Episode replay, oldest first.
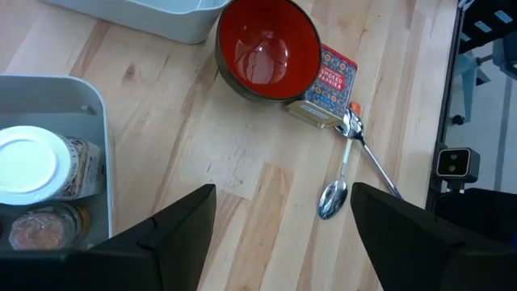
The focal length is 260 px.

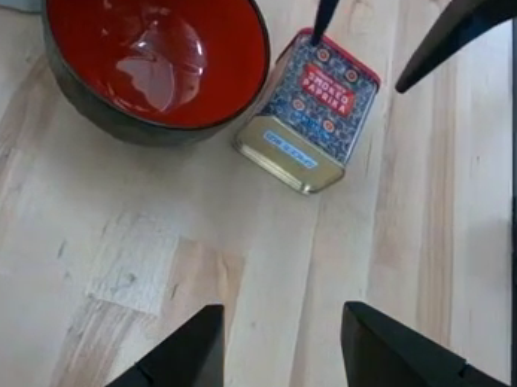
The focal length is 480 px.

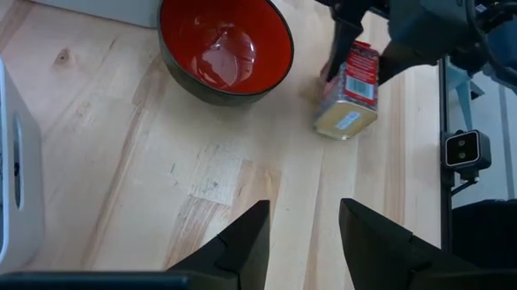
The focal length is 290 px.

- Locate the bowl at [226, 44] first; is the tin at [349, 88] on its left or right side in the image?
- Right.
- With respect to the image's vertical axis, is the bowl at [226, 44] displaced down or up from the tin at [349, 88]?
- Up.
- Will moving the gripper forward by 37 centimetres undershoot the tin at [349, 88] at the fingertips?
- No.
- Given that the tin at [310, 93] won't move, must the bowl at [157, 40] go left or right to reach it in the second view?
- Right.
